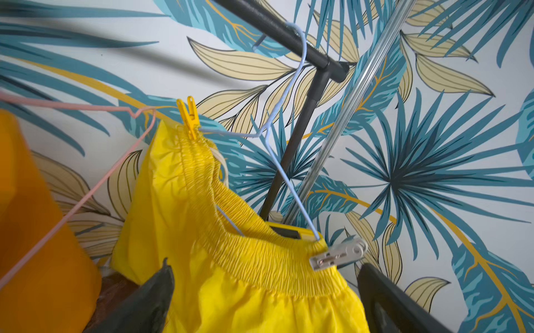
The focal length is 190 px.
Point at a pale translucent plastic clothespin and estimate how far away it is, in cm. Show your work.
Position in the image: (338, 255)
Endpoints: (312, 269), (366, 242)
Size in pixels = √((366 - 312)² + (269 - 242)²) = 60 px
Physical size ≈ 5.8 cm
Depth = focal length × physical size / size in pixels = 190 × 5.8 / 60 = 18.4 cm
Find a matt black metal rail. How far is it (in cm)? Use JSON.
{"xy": [289, 33], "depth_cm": 16.4}
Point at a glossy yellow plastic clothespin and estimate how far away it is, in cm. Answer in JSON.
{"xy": [189, 116], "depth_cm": 26.0}
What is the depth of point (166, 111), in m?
0.40
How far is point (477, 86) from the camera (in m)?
0.46
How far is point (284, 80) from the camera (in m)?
0.52
